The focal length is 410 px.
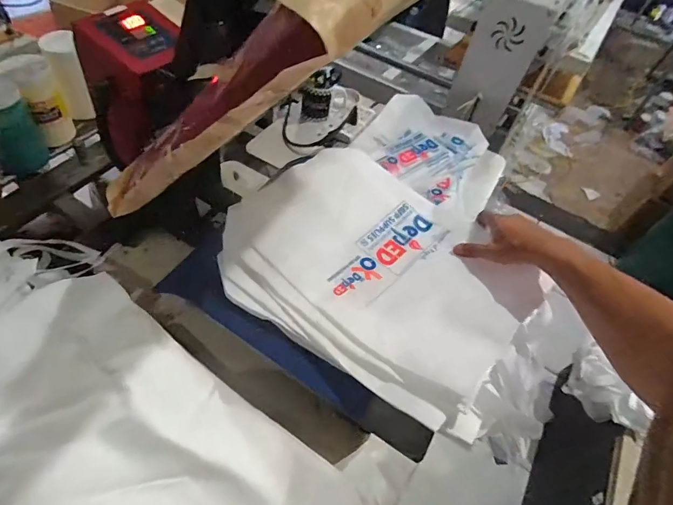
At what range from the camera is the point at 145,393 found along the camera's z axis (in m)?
0.409

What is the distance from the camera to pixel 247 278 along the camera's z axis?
571 millimetres

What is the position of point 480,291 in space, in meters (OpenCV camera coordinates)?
(0.198, 0.054, 0.594)

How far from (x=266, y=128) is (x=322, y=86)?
0.577ft

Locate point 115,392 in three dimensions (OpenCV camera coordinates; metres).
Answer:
(-0.227, 0.144, 0.407)

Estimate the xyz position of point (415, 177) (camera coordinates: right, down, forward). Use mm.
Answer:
(180, -174, 972)

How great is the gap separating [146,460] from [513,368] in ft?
1.377

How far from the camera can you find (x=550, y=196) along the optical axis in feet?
7.669

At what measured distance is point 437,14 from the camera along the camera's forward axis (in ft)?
5.910

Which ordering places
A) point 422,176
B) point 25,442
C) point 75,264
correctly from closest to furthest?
1. point 25,442
2. point 75,264
3. point 422,176

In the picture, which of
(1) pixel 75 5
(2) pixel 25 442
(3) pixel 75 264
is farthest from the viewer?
(1) pixel 75 5

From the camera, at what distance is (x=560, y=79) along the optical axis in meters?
1.271

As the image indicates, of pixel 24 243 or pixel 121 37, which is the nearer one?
pixel 121 37

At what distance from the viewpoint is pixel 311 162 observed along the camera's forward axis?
2.275ft

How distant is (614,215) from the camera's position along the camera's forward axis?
87.50 inches

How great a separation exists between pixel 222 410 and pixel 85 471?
132 millimetres

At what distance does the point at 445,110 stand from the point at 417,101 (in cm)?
13.8

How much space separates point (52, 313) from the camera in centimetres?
45.2

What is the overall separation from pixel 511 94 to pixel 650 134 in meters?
1.762

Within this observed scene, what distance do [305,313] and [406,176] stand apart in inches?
20.65

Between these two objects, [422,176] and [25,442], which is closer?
[25,442]

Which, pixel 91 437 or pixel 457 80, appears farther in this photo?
pixel 457 80

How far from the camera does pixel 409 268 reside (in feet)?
2.071
